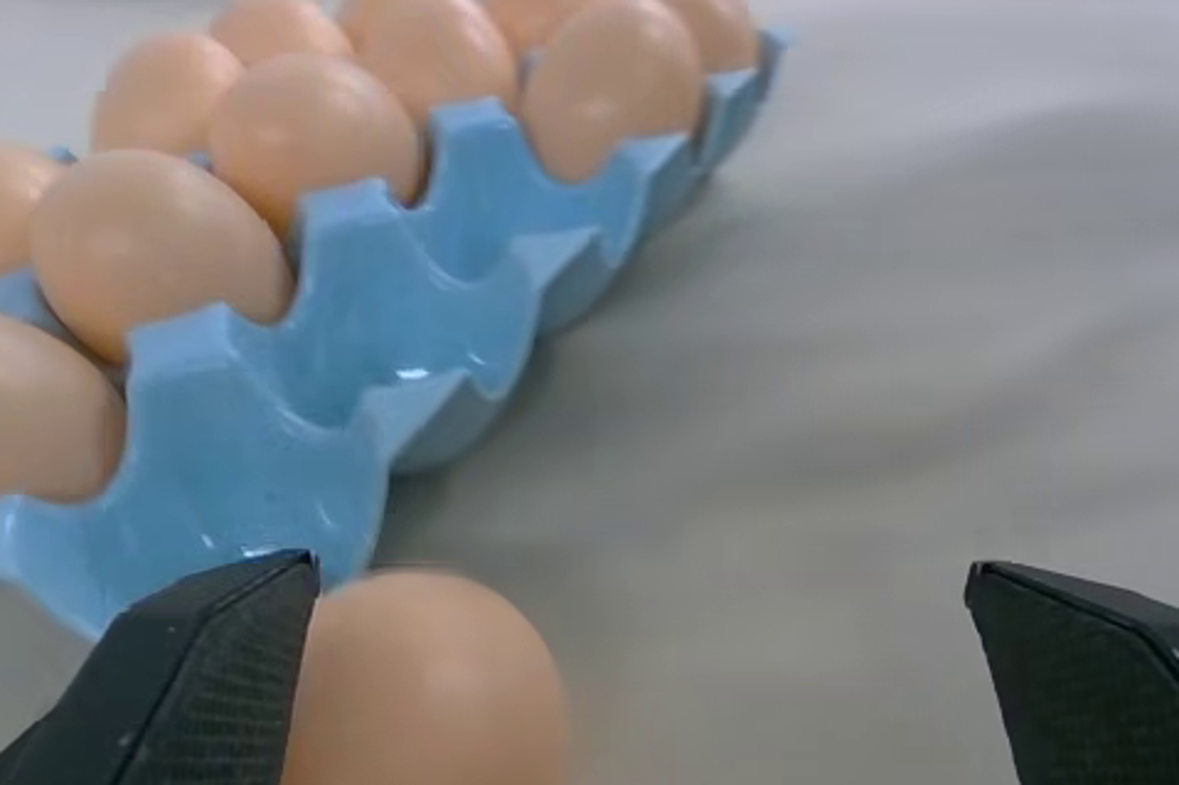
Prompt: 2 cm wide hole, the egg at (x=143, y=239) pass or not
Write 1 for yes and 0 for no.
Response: 0

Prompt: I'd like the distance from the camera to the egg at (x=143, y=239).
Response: 17.1 cm

